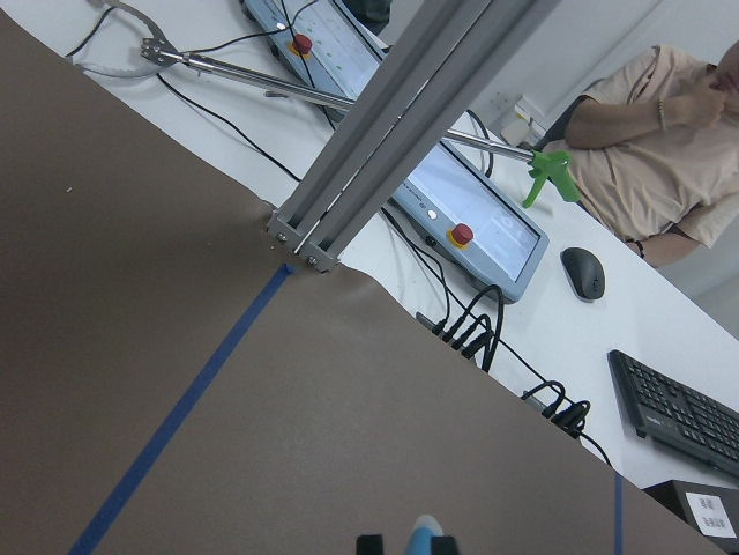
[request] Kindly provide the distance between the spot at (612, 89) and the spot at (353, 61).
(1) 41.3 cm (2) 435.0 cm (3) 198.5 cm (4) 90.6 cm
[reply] (4)
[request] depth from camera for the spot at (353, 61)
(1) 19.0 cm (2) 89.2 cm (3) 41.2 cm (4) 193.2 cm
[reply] (2)
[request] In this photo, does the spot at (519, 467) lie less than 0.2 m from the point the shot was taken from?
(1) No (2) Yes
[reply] (1)
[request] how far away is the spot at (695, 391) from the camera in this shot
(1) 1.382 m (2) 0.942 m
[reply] (2)
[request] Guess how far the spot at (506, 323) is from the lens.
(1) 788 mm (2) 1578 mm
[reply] (1)
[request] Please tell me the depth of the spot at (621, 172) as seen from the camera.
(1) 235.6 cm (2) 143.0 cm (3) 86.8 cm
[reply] (2)
